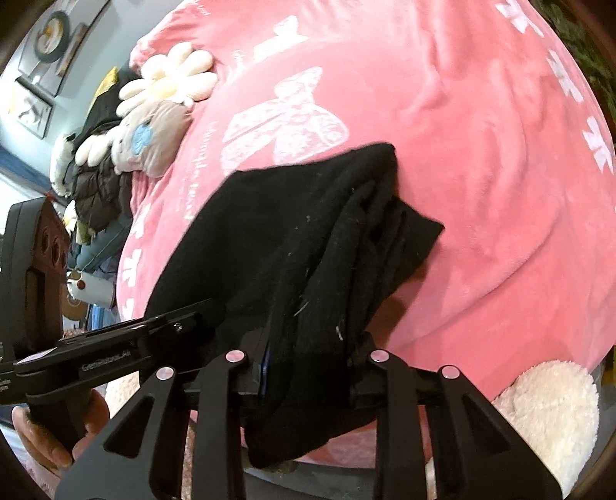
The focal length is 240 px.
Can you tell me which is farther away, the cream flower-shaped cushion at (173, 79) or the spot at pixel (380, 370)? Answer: The cream flower-shaped cushion at (173, 79) is the more distant one.
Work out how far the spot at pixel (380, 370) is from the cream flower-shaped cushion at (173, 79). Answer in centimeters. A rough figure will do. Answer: It's about 123 cm.
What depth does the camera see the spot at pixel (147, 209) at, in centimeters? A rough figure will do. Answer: I'd say 61 cm.
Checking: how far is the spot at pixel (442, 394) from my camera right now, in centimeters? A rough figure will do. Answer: It's 6 cm away.
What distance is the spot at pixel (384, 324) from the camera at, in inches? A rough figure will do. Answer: Around 7 in.
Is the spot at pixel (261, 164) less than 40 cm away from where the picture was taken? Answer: yes
